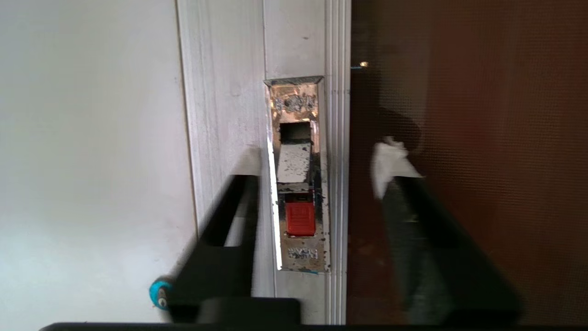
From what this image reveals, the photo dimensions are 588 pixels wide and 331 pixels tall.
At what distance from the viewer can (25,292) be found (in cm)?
46.4

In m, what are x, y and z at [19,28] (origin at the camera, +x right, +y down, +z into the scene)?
(-0.337, -0.170, 0.360)

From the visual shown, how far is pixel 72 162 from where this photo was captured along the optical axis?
15.70 inches

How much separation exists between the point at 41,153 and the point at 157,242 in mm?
202

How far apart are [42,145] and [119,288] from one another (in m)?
0.23

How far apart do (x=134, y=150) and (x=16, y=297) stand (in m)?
0.34

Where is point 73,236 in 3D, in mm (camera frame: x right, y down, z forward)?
(-323, 102, 426)

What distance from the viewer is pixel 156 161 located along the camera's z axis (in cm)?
37.8

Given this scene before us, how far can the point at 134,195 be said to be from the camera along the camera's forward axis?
15.54 inches

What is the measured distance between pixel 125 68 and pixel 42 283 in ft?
1.20

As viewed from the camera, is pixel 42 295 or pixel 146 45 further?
pixel 42 295

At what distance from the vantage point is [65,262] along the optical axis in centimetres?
43.9

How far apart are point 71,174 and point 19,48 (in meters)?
0.17

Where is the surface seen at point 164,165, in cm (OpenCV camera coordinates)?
(-16.7, -0.2, 37.8)

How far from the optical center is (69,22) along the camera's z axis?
347 mm

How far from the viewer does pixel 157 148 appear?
1.227 feet

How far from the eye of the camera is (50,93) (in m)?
0.38

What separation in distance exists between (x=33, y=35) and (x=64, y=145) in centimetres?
13.8

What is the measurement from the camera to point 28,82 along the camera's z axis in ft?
1.25
